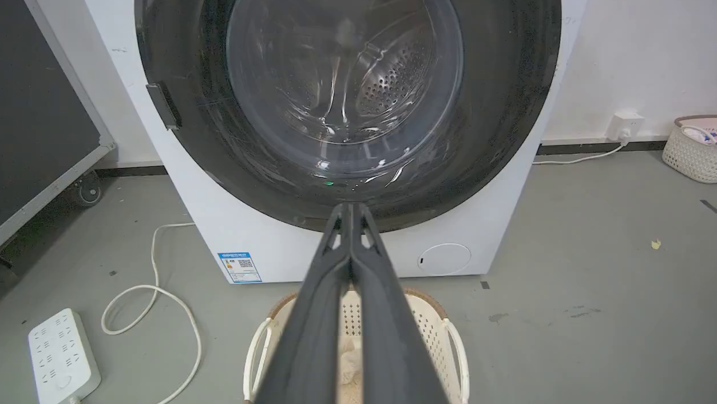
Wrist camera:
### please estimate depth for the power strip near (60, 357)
55.0 centimetres.

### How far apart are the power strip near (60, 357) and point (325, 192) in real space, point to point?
67.6 centimetres.

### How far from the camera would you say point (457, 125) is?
37.0 centimetres.

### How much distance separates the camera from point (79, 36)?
80.4 centimetres.

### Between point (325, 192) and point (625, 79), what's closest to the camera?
Point (325, 192).

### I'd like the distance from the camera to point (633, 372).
49.5 centimetres.

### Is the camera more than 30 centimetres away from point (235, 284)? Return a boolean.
True

